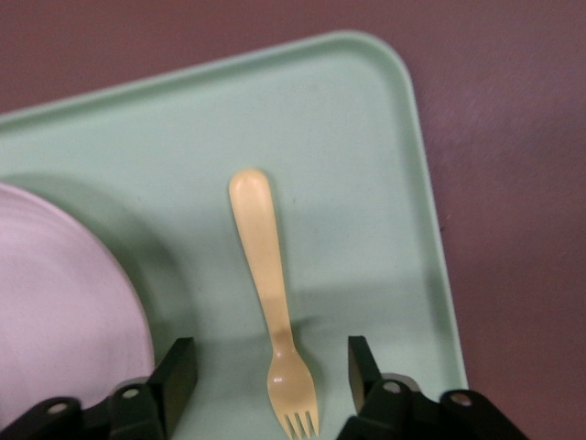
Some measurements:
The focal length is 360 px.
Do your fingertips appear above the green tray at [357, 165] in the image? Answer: no
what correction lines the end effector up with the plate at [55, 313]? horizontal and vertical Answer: 0.127 m left, then 0.003 m up
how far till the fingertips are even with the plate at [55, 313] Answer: 0.040 m
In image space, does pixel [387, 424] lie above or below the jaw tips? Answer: below
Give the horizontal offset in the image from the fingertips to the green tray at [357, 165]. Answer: 0.044 m right
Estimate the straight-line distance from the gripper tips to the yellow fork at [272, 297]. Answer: 0.036 m
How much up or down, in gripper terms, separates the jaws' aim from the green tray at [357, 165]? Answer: 0.086 m up
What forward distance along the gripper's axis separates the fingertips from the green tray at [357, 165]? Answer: 0.035 m
